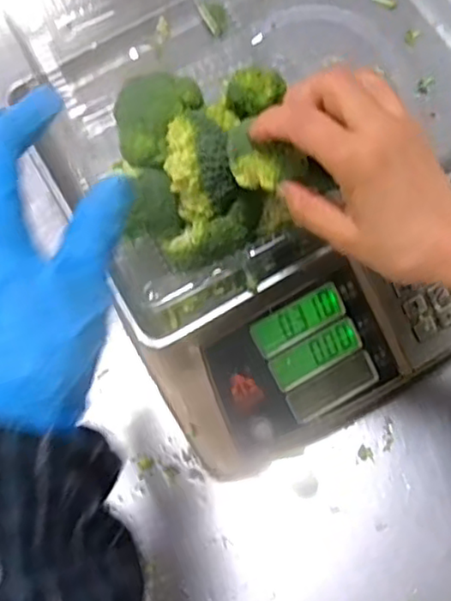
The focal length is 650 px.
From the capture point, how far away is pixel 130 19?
0.530 meters

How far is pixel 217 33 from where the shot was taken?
0.523 m

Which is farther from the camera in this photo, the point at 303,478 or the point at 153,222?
the point at 303,478

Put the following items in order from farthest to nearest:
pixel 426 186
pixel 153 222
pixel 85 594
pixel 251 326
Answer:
pixel 251 326 > pixel 153 222 > pixel 426 186 > pixel 85 594

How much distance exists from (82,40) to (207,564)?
416 millimetres

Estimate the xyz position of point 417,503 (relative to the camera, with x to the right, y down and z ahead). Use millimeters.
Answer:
(152, 162, 499)

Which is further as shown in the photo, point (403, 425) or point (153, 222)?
point (403, 425)

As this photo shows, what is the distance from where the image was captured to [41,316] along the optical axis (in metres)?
0.259

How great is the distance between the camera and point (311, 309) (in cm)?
49.3

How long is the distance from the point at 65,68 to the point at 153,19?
0.078m

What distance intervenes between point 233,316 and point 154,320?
63 millimetres

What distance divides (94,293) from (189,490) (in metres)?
0.289

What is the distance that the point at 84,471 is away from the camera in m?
0.253

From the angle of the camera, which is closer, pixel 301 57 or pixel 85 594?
pixel 85 594

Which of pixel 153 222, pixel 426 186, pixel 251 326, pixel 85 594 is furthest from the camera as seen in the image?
pixel 251 326

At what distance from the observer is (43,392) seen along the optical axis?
0.250m

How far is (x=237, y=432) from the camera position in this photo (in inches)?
19.17

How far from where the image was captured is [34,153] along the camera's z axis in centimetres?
49.7

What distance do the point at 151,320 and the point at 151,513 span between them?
0.541 ft

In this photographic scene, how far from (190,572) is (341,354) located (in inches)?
8.08

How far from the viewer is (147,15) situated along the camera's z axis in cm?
53.0

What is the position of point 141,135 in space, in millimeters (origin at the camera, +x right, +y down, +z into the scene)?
(-50, -97, 404)

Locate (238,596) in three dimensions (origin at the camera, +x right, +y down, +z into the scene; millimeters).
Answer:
(10, 226, 480)
